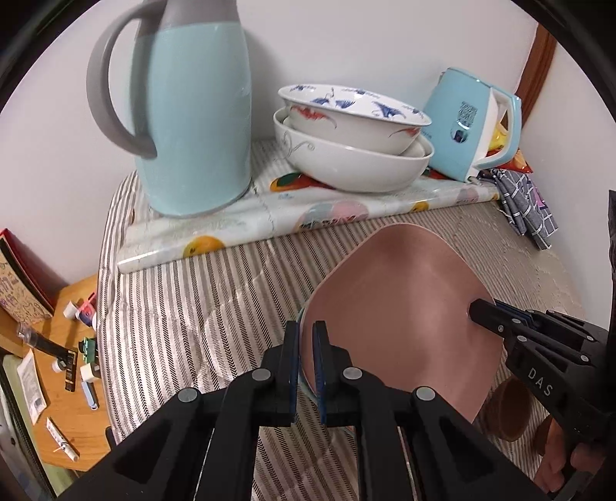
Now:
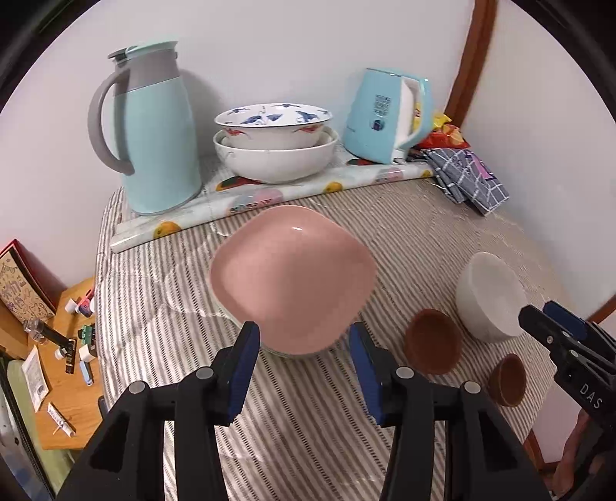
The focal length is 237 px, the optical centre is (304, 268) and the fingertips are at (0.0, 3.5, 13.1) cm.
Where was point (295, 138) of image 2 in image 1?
[392, 139]
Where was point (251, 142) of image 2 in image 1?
[336, 133]
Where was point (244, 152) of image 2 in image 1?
[326, 145]
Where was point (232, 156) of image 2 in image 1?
[309, 148]
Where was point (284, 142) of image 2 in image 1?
[377, 142]
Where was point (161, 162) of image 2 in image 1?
[199, 142]
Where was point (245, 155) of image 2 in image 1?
[326, 149]
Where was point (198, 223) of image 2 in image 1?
[250, 240]
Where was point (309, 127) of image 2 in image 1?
[414, 130]
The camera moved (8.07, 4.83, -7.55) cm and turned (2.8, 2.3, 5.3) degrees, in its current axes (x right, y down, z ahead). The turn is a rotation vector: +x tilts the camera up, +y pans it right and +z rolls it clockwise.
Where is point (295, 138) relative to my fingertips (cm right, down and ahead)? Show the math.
Match in image 1: (392, 139)
Lens distortion: too large to triangulate
Estimated depth ≈ 27.6 cm
Right of the camera ≈ -1.2 cm
Down from the camera ≈ -16.9 cm
Offset = (right, down, depth) - fingertips = (-1.2, -16.9, 27.6) - (0.0, 3.5, 13.1) = (-1.2, -20.4, 14.5) cm
If I closed now, would that point be between the fingertips? no
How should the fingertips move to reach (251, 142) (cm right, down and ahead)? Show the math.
Match in image 1: (336, 133)
Lens distortion: too large to triangulate
Estimated depth ≈ 27.4 cm
Right of the camera ≈ -6.9 cm
Down from the camera ≈ -16.4 cm
Offset = (right, down, depth) - fingertips = (-6.9, -16.4, 27.4) - (0.0, 3.5, 13.1) = (-6.9, -19.9, 14.3) cm
If I closed now, would that point be between the fingertips? no
